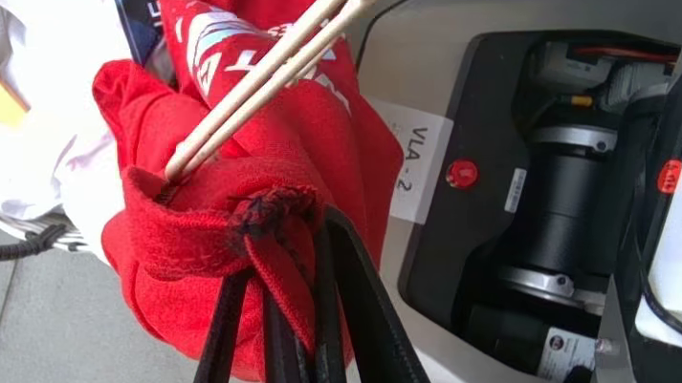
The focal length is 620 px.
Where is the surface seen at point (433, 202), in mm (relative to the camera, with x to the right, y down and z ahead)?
(81, 12, 590)

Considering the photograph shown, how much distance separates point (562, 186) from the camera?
25.76 inches

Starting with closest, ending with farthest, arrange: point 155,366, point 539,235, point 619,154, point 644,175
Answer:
point 644,175 < point 619,154 < point 539,235 < point 155,366

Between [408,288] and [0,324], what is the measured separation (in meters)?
0.560

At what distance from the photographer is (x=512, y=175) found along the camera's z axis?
606 mm

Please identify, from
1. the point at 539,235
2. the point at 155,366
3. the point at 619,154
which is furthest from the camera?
the point at 155,366

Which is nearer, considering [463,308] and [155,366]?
[463,308]

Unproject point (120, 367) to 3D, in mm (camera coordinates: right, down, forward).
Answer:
(-297, 236, 785)

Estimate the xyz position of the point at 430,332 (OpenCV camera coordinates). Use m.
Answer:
(0.079, 0.129, 0.575)

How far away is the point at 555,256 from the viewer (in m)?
0.641

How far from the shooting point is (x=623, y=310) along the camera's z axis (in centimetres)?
41.2

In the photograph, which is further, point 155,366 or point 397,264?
point 155,366

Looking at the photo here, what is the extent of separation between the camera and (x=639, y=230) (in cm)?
41.7

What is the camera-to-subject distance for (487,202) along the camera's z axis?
1.969 ft

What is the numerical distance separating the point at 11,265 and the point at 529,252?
644 mm

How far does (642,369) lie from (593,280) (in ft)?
0.869

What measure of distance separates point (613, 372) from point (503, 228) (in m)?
0.218

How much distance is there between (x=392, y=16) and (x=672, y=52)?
0.261 meters

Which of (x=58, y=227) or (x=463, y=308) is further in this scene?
(x=463, y=308)

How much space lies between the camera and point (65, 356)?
777 millimetres

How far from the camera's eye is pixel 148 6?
47.5cm

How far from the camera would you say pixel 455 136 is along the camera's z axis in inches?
23.59

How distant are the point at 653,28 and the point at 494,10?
0.451 ft
